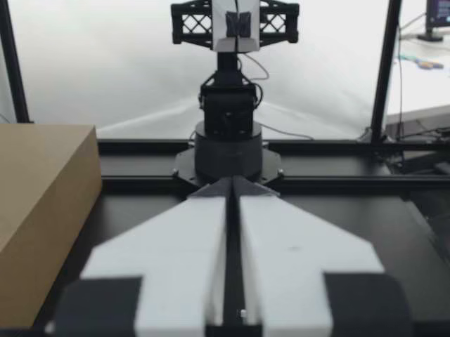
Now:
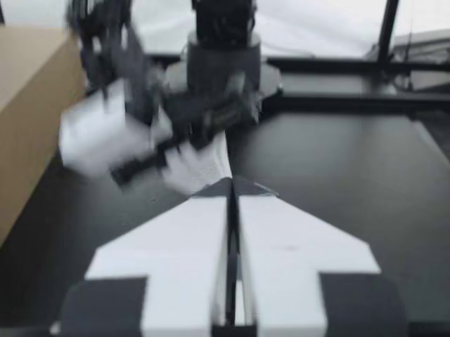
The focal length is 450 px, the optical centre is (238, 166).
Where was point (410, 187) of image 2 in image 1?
[406, 267]
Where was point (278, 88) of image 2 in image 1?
[278, 172]
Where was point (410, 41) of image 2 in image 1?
[401, 120]
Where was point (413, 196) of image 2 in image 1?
[408, 277]
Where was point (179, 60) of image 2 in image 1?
[187, 146]
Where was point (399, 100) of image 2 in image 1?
[392, 181]
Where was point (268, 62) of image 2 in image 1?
[269, 147]
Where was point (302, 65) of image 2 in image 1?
[301, 148]
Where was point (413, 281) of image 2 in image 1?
out of view
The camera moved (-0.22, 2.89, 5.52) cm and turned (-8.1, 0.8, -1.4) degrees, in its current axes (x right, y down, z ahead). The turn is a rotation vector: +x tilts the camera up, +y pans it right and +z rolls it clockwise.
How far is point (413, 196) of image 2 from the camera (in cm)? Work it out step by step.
In image 1: (408, 277)
Lens distortion: small
With the camera's turn undone = (408, 277) rotated by (8.1, -0.8, 1.4) degrees = (395, 215)
Parallax in y = 215 − 196 = 19 px
Pixels from centre = 215 − 166 = 49 px
Depth = (focal length × move down − pixels from centre × move ahead) / parallax = (450 × 2.89 − 49 × 5.52) / 19 = (1300.5 − 270.48) / 19 = 1030.02 / 19 = 54.2 cm
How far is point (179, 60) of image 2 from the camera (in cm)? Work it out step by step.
In image 1: (187, 146)
Lens distortion: small
With the camera's turn undone = (187, 146) rotated by (8.1, -0.8, 1.4) degrees = (181, 80)
Parallax in y = 80 − 60 = 20 px
Pixels from centre = 80 − 166 = -86 px
Depth = (focal length × move down − pixels from centre × move ahead) / parallax = (450 × 2.89 − (-86) × 5.52) / 20 = (1300.5 − (-474.72)) / 20 = 1775.22 / 20 = 88.8 cm
